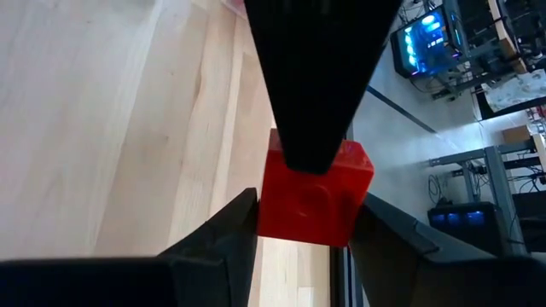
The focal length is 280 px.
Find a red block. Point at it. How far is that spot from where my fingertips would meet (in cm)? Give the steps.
Where the fingertips would meet: at (294, 201), depth ~ 10.9 cm
Red block: at (310, 203), depth ~ 8.8 cm
Ahead = object depth - fingertip depth = 8.8 - 10.9 = -2.1 cm
Right of the fingertips ~ 0.3 cm
Down from the fingertips ~ -0.3 cm
Total distance = sqrt(ahead**2 + right**2 + down**2) = sqrt((-2.1)**2 + 0.3**2 + (-0.3)**2) = 2.1 cm
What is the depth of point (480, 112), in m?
4.547
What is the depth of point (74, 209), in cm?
18.5
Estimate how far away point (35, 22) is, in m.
0.199
